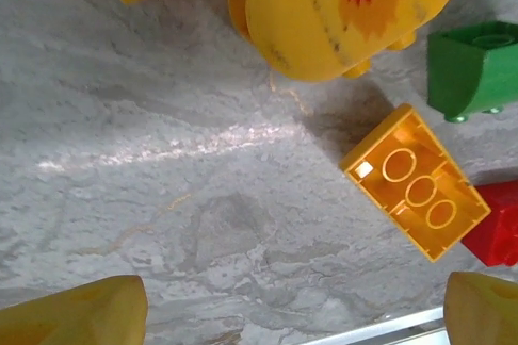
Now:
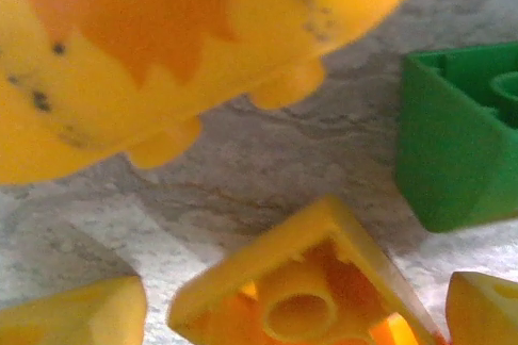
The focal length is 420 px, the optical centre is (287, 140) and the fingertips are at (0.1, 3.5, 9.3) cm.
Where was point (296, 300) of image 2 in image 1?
[398, 155]
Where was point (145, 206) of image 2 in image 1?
[306, 128]
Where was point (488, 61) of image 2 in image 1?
[467, 33]
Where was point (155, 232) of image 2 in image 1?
[309, 144]
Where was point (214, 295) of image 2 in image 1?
[359, 158]
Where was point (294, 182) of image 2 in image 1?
[379, 109]
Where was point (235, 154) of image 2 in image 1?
[351, 94]
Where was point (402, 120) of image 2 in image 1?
[429, 69]
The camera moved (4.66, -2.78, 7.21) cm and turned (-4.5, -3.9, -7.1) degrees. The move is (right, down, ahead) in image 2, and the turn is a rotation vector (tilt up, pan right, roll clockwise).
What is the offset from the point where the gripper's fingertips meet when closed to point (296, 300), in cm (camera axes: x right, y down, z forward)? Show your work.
In image 1: (398, 155)
Lens distortion: small
Corrected for the turn = (398, 155) rotated by (4.5, 3.9, 7.1) degrees = (428, 138)
Disparity in y = 138 − 300 = -162 px
Pixels from centre = 138 − 140 = -2 px
Depth = (focal length × move down − pixels from centre × move ahead) / disparity = (420 × (-2.78) − (-2) × 7.21) / (-162) = (-1167.6 − (-14.42)) / (-162) = -1153.18 / (-162) = 7.1 cm
Right of the camera = (x − centre x) × depth / focal length = (296 − 287) × 7.1 / 420 = 0.2 cm
Down from the camera = (y − centre y) × depth / focal length = (300 − 140) × 7.1 / 420 = 2.7 cm
From the fingertips = (right, down, depth) − fingertips = (0.2, 2.7, 7.1) − (0.1, 3.5, 9.3) = (0.1, -0.8, -2.2) cm
Would closing now pinch that exact spot? maybe
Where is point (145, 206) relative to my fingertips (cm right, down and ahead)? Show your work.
In image 1: (306, 128)
Lens distortion: small
Corrected for the turn = (306, 128) rotated by (4.5, 3.9, 7.1) degrees = (338, 99)
Disparity in x = 338 − 145 = 193 px
Pixels from centre = 338 − 287 = 51 px
Depth = (focal length × move right − pixels from centre × move ahead) / disparity = (420 × 4.66 − 51 × 7.21) / 193 = (1957.2 − 367.71) / 193 = 1589.49 / 193 = 8.2 cm
Right of the camera = (x − centre x) × depth / focal length = (145 − 287) × 8.2 / 420 = -2.8 cm
Down from the camera = (y − centre y) × depth / focal length = (206 − 140) × 8.2 / 420 = 1.3 cm
From the fingertips = (right, down, depth) − fingertips = (-2.8, 1.3, 8.2) − (0.1, 3.5, 9.3) = (-2.9, -2.2, -1.1) cm
Would closing now pinch that exact spot? no
